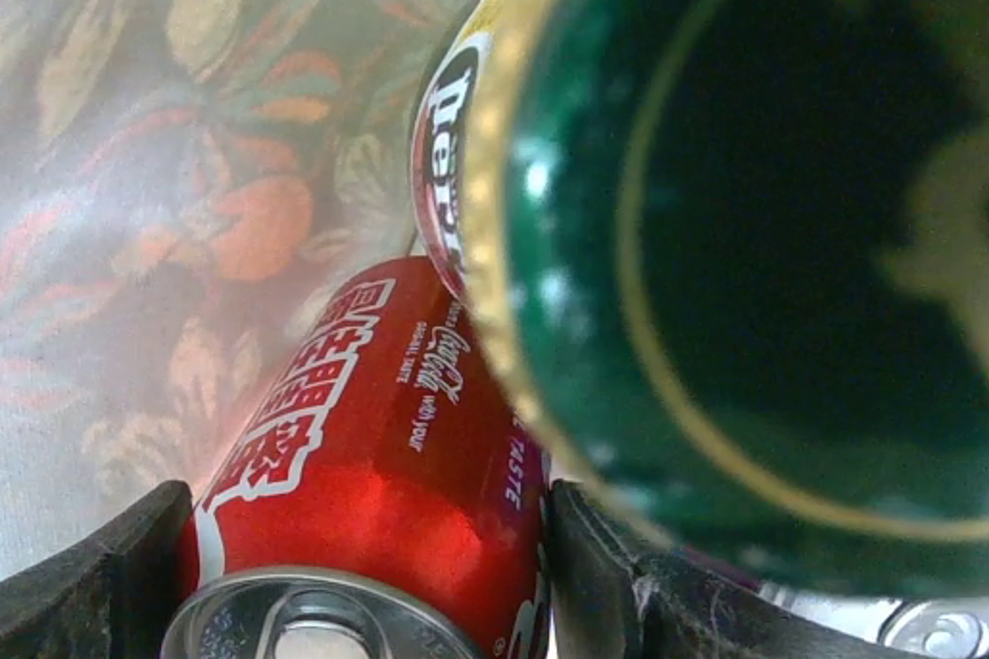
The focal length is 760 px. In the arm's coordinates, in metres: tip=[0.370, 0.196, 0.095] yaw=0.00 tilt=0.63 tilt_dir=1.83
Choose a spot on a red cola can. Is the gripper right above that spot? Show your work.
Red cola can: pixel (365, 552)
Spot straight below the gripper: (372, 493)
Offset right in the image ≈ 0.010 m
Offset up in the image ≈ 0.013 m (as if seen from straight overhead; perspective puts the point's pixel below the landing spot)
Image right, in the arm's axes = (cos(yaw), sin(yaw)) = (cos(0.00), sin(0.00)) = (1.000, 0.000)
Image up, in the arm's axes = (-sin(yaw), cos(yaw)) = (0.000, 1.000)
Move = offset right × image right + offset up × image up = 0.010 × (1.000, 0.000) + 0.013 × (0.000, 1.000) = (0.010, 0.013) m
Target = tip + move = (0.370, 0.196) + (0.010, 0.013) = (0.380, 0.209) m
Distance to move = √(0.010² + 0.013²) = 0.016 m
Lined up (within 0.02 m)? 0.016 < 0.02, so yes
